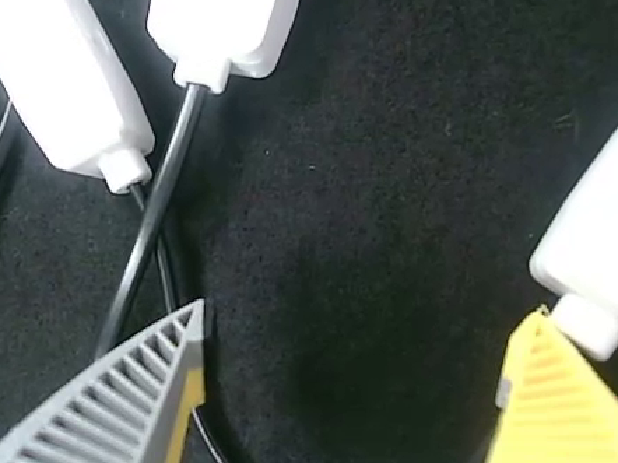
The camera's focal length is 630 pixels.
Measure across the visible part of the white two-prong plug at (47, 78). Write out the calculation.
True span: about 2.8 cm
Endpoints: (11, 97), (112, 46)
Span in pixels = sqrt((112 - 11)^2 + (97 - 46)^2) = 113 px
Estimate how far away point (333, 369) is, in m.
0.14
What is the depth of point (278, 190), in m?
0.15
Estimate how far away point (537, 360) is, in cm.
10.3
